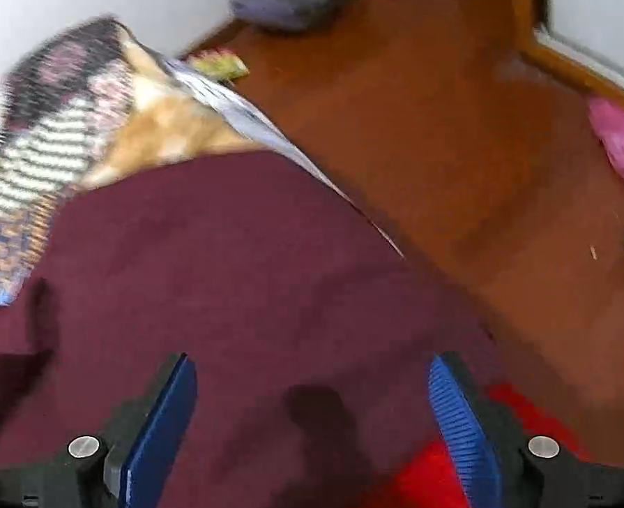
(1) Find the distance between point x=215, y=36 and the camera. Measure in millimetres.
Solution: 1478 millimetres
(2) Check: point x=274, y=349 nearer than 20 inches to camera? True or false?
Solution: true
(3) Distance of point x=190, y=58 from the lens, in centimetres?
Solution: 145.6 centimetres
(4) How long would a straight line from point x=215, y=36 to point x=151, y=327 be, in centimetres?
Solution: 158.0 centimetres
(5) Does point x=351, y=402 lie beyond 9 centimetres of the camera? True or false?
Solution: true
